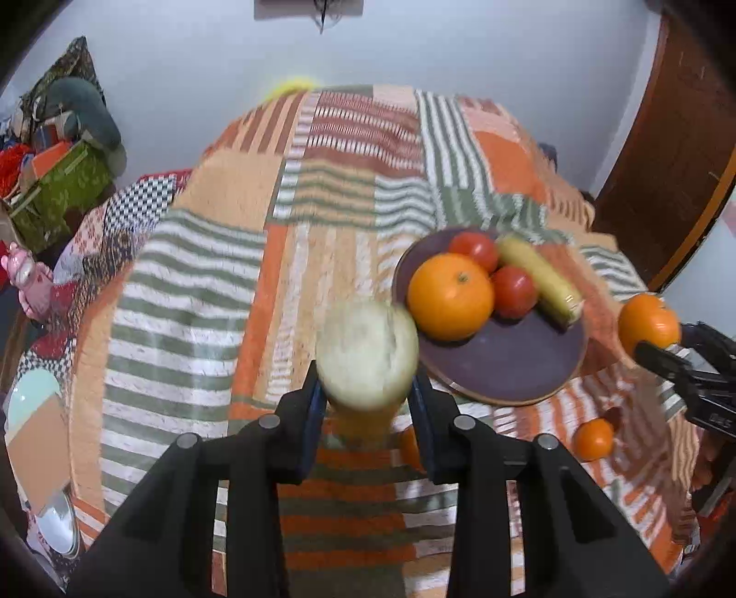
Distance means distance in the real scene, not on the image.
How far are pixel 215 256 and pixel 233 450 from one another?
21.8 centimetres

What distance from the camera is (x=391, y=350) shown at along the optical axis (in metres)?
0.09

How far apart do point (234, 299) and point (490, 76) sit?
1.42 metres

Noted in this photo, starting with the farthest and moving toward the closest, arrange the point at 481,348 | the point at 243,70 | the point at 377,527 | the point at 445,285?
the point at 243,70
the point at 481,348
the point at 445,285
the point at 377,527

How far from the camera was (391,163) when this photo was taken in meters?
0.36

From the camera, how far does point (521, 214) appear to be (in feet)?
1.20

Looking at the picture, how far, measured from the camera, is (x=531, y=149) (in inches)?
18.35

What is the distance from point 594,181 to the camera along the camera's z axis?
4.992 feet

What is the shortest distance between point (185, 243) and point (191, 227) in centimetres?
2.1

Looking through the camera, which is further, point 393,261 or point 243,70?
point 243,70

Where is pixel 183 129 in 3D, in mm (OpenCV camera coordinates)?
(-816, -735, 876)

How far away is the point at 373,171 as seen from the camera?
1.123 ft

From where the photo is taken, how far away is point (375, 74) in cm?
90.6

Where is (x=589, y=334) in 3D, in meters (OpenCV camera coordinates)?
(0.224, 0.038, 0.221)

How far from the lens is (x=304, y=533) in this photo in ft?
0.39

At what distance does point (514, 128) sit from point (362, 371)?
641mm

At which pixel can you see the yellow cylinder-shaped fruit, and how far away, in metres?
(367,354), 0.093 metres

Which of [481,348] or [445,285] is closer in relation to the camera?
[445,285]
